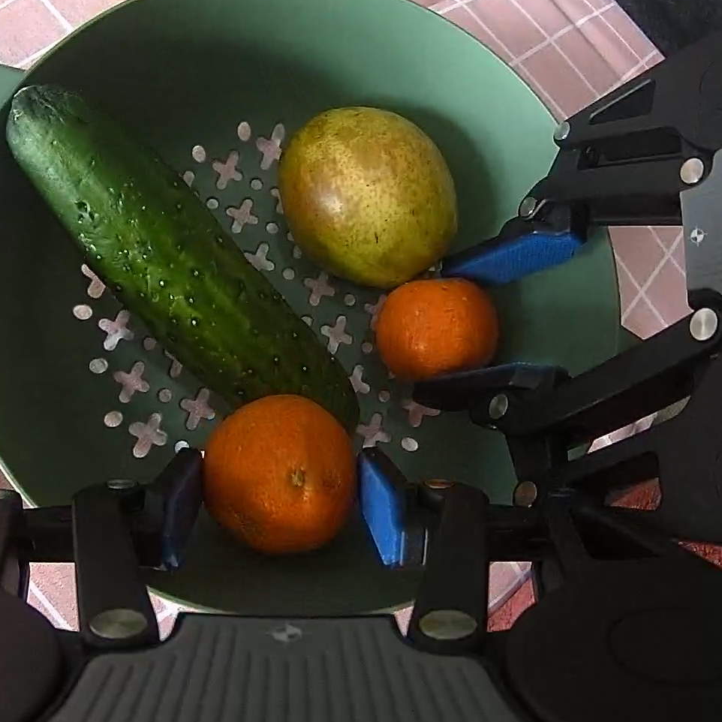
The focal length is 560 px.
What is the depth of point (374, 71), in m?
0.191
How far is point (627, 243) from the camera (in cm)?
25.8
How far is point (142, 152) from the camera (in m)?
0.145
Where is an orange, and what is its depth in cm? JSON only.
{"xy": [280, 475], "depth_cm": 13.0}
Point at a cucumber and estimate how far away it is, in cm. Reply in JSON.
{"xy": [146, 234], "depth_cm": 14.3}
